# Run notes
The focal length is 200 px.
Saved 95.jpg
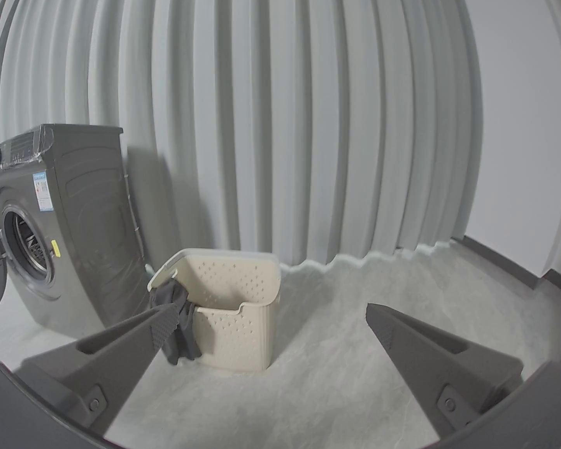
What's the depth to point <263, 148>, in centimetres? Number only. 93.6
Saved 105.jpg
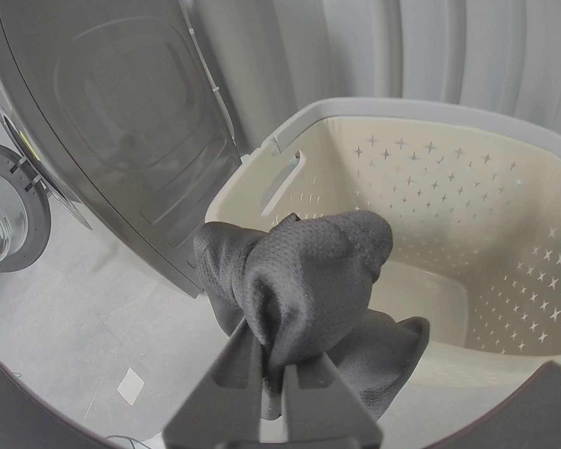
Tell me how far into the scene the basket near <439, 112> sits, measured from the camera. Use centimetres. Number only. 19.4
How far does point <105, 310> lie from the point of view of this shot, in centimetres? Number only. 53.3
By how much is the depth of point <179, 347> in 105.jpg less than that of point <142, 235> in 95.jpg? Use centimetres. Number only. 53.6
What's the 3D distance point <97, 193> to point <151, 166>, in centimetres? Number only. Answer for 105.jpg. 11.2
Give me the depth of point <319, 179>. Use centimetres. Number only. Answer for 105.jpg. 31.6
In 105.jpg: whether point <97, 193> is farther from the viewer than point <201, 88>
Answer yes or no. No.
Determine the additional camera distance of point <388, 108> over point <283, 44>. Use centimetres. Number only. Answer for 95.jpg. 20.4
